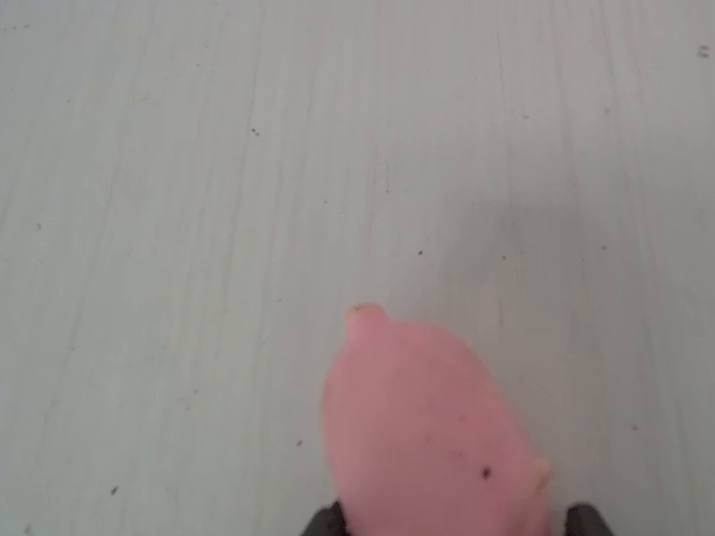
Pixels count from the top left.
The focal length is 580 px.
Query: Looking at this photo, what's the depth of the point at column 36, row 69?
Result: about 164 mm
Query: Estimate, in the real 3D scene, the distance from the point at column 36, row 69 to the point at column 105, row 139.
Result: about 32 mm
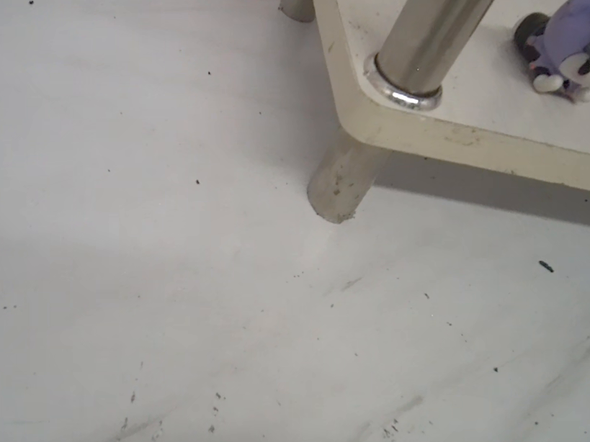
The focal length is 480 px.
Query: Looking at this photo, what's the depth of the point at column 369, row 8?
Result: about 223 mm
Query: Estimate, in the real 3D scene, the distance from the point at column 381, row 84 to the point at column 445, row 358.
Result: about 106 mm
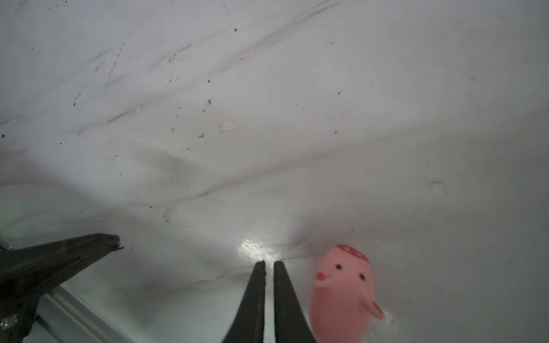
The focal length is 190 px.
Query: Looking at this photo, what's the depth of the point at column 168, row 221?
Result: about 155 mm
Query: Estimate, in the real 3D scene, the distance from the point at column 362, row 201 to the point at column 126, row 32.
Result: about 252 mm
